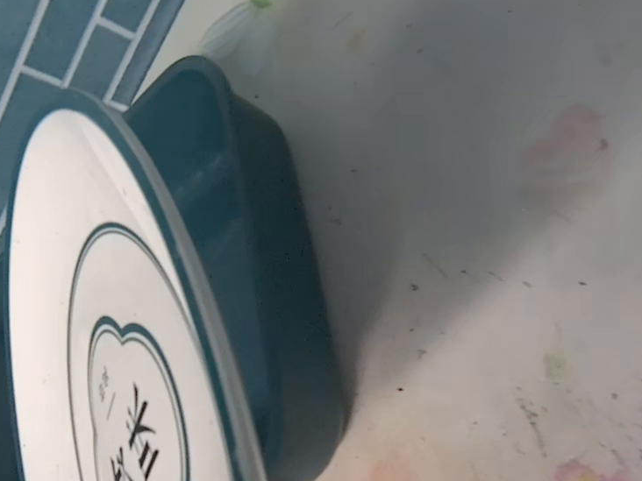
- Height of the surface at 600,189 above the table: 0 centimeters
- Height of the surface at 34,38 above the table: 8 centimeters
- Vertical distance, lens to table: 27 centimeters
